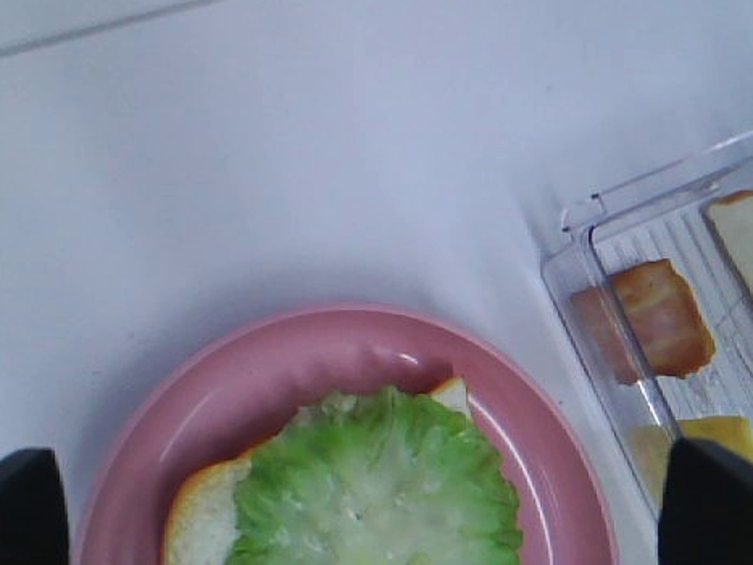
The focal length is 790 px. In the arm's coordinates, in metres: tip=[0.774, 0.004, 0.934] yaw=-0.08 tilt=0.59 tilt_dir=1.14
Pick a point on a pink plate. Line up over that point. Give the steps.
Pink plate: pixel (242, 386)
Where the gripper would land: (239, 463)
Error right in the picture ≈ 0.002 m
Error up in the picture ≈ 0.029 m
Picture right, in the arm's axes = (cos(yaw), sin(yaw)) = (cos(-0.08), sin(-0.08)) = (0.997, -0.080)
Picture up, in the arm's axes = (-sin(yaw), cos(yaw)) = (0.080, 0.997)
Move = error right * picture right + error up * picture up = 0.002 * (0.997, -0.080) + 0.029 * (0.080, 0.997) = (0.004, 0.029) m
Target = tip + move = (0.774, 0.004) + (0.004, 0.029) = (0.778, 0.033) m
Length of the move = sqrt(0.004^2 + 0.029^2) = 0.029 m
Lined up before the move (within 0.02 m)? 0.029 >= 0.02, so no
